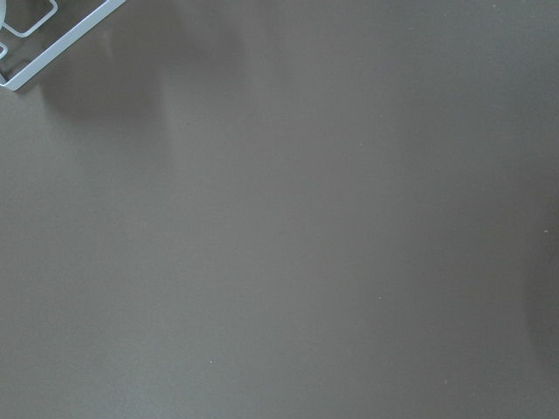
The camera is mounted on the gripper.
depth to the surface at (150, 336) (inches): 14.6
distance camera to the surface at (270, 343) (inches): 14.3
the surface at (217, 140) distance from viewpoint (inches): 14.4
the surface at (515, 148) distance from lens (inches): 13.8
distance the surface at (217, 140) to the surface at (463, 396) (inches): 12.3
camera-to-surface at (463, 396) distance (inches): 13.8
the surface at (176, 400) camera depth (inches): 14.5
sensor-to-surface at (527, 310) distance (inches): 13.7
